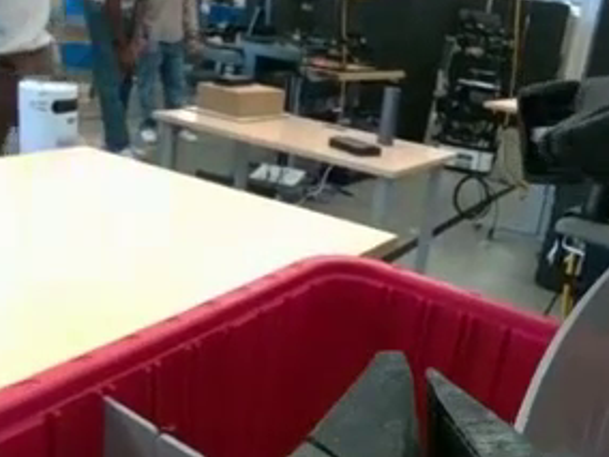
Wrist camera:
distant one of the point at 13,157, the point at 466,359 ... point at 13,157
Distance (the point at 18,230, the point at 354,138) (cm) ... 187.9
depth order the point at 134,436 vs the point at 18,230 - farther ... point at 18,230
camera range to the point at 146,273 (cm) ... 88.1
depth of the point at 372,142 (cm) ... 267.6
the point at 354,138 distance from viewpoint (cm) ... 272.2
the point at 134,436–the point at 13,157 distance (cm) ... 113.7
